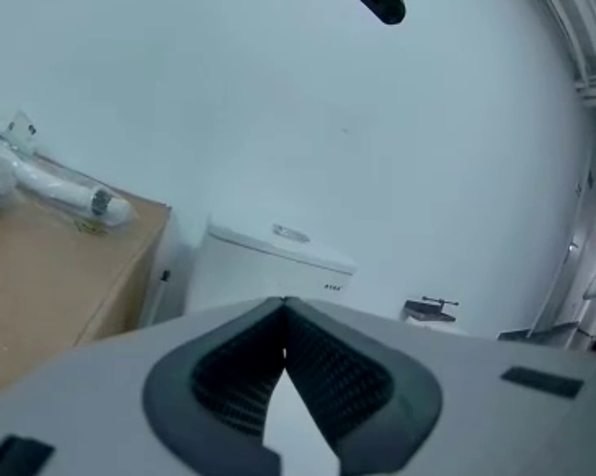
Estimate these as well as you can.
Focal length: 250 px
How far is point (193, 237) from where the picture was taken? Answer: 63.7 cm.
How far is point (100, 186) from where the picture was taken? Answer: 38.2 cm.
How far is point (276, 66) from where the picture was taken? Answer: 54.8 cm.
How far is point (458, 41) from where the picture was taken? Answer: 69.7 cm.
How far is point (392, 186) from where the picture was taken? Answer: 79.0 cm.
